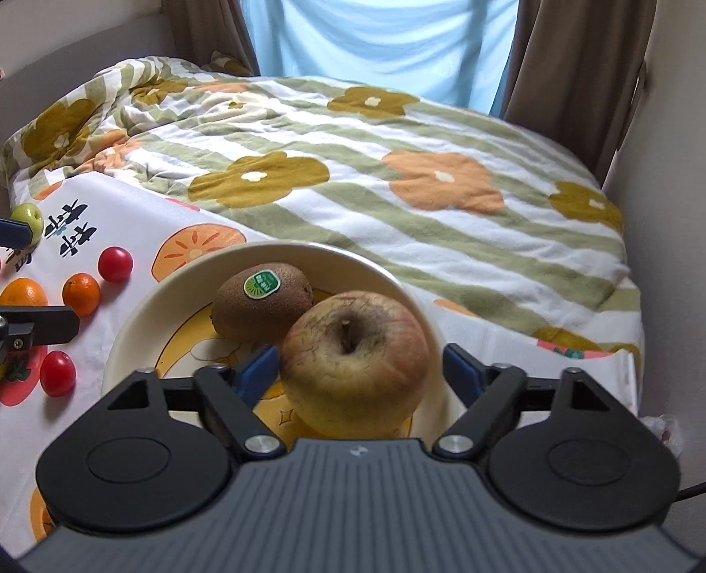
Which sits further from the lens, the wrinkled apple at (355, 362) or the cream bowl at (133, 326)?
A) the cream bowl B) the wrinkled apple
A
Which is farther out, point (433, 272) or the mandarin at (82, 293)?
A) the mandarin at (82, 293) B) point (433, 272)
B
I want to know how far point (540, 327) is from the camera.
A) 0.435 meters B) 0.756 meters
A
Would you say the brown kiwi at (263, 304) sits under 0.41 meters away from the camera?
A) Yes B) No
A
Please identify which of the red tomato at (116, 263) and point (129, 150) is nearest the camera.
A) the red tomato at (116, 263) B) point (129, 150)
A
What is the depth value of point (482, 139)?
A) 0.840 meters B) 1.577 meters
A
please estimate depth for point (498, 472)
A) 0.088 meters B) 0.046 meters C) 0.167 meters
B
